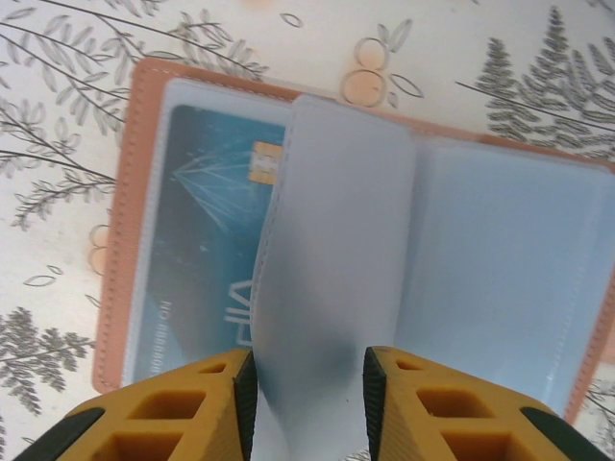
Query: Please report the distance between the lens and the flower-printed tablecloth seen at x=57, y=115.
Result: 11.1 cm.
Query: How much is the distance from the card holder seen at x=118, y=221 to the flower-printed tablecloth seen at x=57, y=115?
Result: 3.6 cm.
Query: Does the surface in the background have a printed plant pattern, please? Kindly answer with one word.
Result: Yes
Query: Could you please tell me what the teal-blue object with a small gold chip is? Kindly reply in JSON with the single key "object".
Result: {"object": "bank card"}
Query: I want to know how far the spot at x=50, y=201 is from the teal-blue card seen at x=192, y=240.
Result: 4.8 cm.
Query: Depth to the card holder seen at x=118, y=221, please.
Result: 11.5 cm.
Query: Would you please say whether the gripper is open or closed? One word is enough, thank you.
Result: Open
